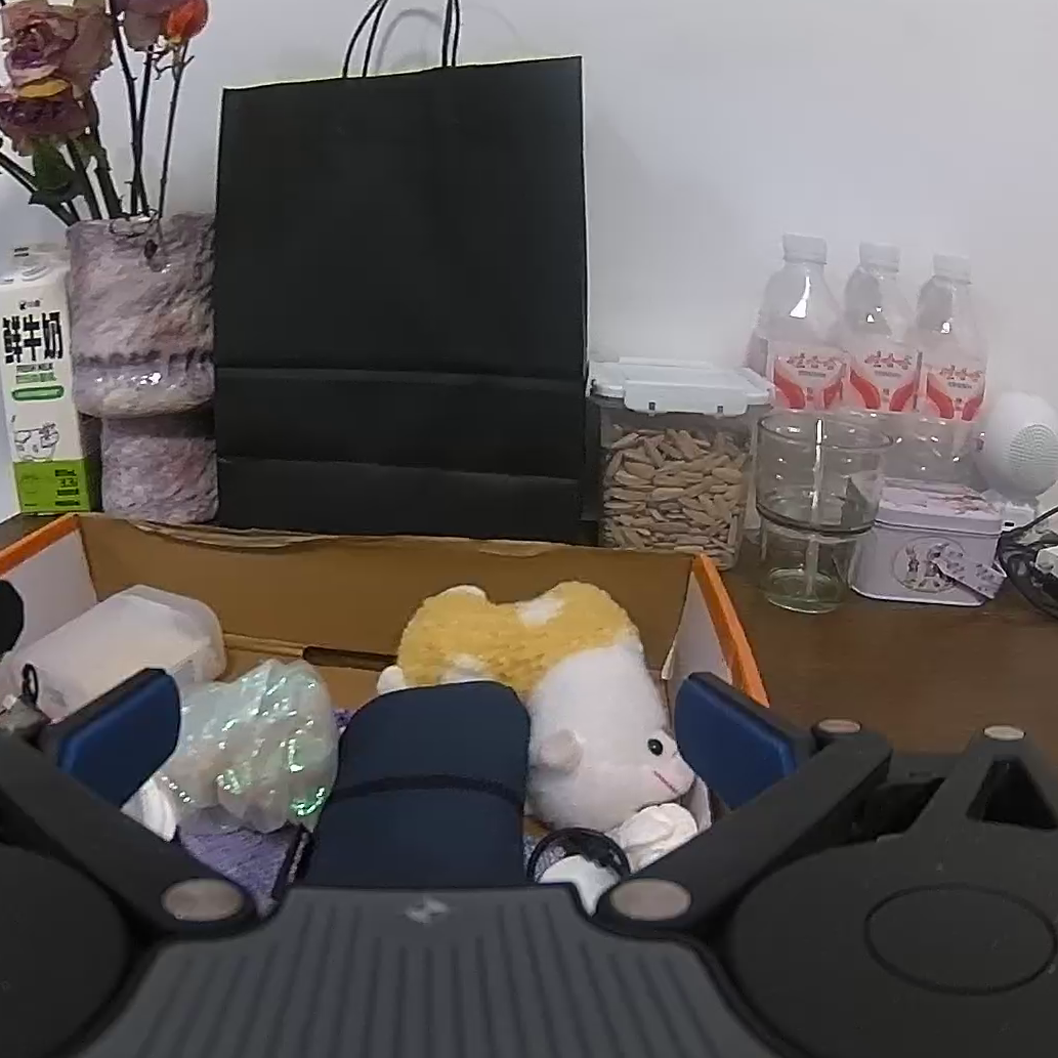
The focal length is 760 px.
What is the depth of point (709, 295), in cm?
53.6
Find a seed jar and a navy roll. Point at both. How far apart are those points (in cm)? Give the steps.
Seed jar: pixel (674, 463), depth ≈ 47.0 cm
Navy roll: pixel (428, 765), depth ≈ 24.3 cm
Difference in the image plane ≈ 19.2 cm
Depth difference = 47.0 - 24.3 = 22.7 cm
Straight-line distance = √(difference in the image plane² + depth difference²) = √(19.2² + 22.7²) = 29.7 cm
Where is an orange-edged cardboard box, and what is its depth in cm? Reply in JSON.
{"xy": [386, 582], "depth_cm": 36.8}
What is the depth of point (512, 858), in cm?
20.9
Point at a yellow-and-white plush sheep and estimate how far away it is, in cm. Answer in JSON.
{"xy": [583, 699], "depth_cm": 26.9}
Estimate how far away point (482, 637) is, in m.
0.314
